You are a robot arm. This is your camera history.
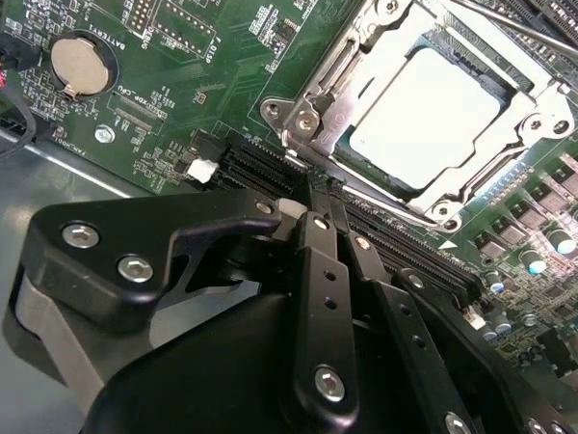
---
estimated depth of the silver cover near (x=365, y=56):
127 millimeters
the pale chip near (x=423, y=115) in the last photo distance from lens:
135 millimeters
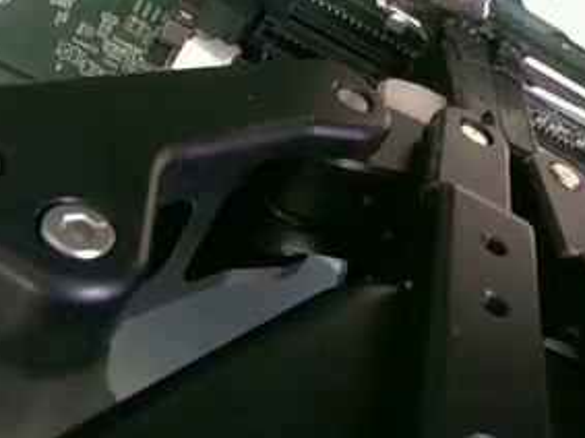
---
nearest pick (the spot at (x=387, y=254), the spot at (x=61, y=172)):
The spot at (x=61, y=172)
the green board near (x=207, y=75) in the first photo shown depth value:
140 millimeters
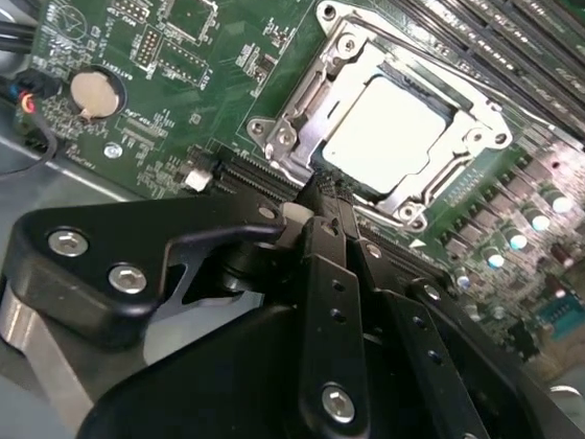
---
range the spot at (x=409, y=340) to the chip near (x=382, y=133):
112 millimeters
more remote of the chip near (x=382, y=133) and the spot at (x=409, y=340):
The chip near (x=382, y=133)
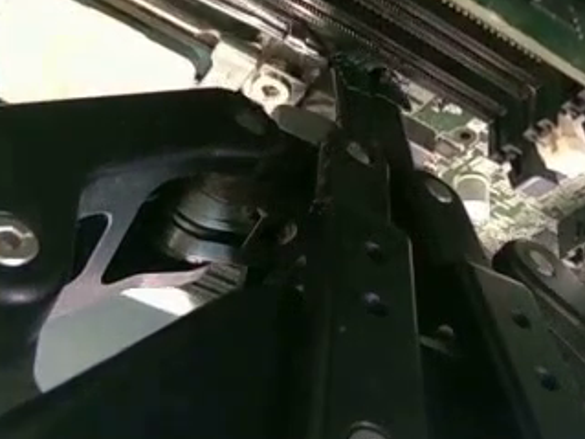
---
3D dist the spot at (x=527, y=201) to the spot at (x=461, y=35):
59 millimeters
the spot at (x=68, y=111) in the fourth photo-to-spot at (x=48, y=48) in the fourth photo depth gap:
59 millimeters
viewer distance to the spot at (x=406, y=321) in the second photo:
84 millimeters
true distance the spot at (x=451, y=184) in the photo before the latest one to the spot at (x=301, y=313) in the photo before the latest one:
143 millimeters
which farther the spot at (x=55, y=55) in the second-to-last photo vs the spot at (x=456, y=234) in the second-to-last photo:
The spot at (x=456, y=234) in the second-to-last photo
